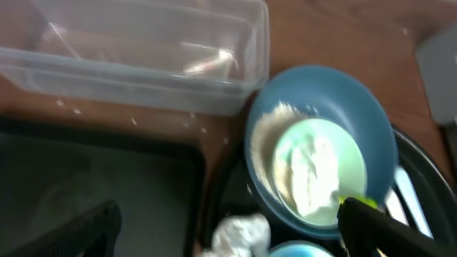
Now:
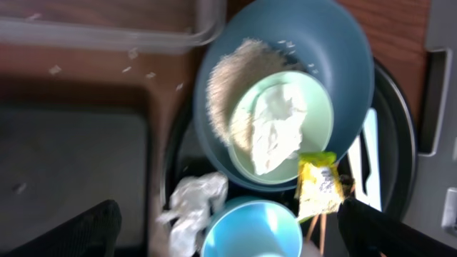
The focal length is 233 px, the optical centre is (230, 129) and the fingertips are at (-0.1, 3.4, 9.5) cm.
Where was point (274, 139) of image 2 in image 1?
[313, 180]
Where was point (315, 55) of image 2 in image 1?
[339, 117]
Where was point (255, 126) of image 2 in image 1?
[293, 170]
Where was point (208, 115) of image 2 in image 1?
[251, 158]
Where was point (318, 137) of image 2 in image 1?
[354, 183]
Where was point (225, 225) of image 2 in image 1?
out of view
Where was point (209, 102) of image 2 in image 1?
[252, 148]
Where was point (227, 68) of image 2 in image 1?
[266, 123]
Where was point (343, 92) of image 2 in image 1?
[370, 149]
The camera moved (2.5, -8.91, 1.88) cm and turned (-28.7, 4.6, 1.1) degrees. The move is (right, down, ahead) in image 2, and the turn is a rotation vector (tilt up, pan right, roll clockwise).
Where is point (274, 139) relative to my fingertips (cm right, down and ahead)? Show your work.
Same point in image 1: (313, 180)
Lens distortion: small
With the camera's turn undone = (313, 180) rotated by (28.7, -4.6, -1.1) degrees = (293, 59)
Parallax in y = 59 − 139 = -80 px
Pixels from centre = 59 − 129 = -70 px
Depth = (focal length × move down − pixels from centre × move ahead) / parallax = (233 × (-8.91) − (-70) × 1.88) / (-80) = (-2076.03 − (-131.6)) / (-80) = -1944.43 / (-80) = 24.3 cm
Right of the camera = (x − centre x) × depth / focal length = (274 − 230) × 24.3 / 233 = 4.6 cm
Down from the camera = (y − centre y) × depth / focal length = (139 − 129) × 24.3 / 233 = 1.0 cm
Offset = (right, down, depth) − fingertips = (4.6, 1.0, 24.3) − (-0.1, 3.4, 9.5) = (4.7, -2.4, 14.8) cm
Between the fingers? no
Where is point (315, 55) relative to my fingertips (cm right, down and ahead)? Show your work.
Same point in image 1: (339, 117)
Lens distortion: small
With the camera's turn undone = (339, 117) rotated by (28.7, -4.6, -1.1) degrees = (332, -14)
Parallax in y = -14 − 55 = -69 px
Pixels from centre = -14 − 129 = -143 px
Depth = (focal length × move down − pixels from centre × move ahead) / parallax = (233 × (-8.91) − (-143) × 1.88) / (-69) = (-2076.03 − (-268.84)) / (-69) = -1807.19 / (-69) = 26.2 cm
Right of the camera ≈ 9.7 cm
Down from the camera ≈ -8.4 cm
Offset = (right, down, depth) − fingertips = (9.7, -8.4, 26.2) − (-0.1, 3.4, 9.5) = (9.8, -11.8, 16.7) cm
Between the fingers? no
